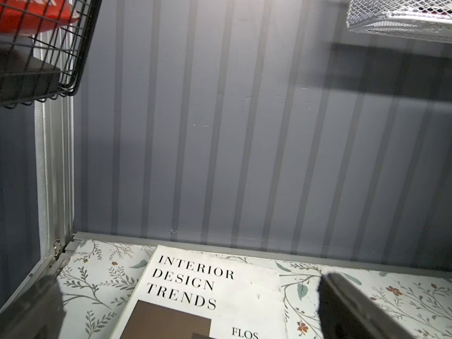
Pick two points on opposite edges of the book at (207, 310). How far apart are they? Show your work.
True size ≈ 17.3 cm
Opposite edges: (124, 310), (283, 310)
Apparent size = 283 - 124 = 159 px
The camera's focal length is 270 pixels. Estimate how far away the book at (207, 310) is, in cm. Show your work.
Distance from the camera = focal length × true size / apparent size = 270 × 17.3 / 159 = 29.4 cm
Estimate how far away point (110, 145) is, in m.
0.46
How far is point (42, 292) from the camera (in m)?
0.08
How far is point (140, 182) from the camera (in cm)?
47.4
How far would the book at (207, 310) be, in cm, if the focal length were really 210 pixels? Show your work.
Distance from the camera = focal length × true size / apparent size = 210 × 17.3 / 159 = 22.8 cm
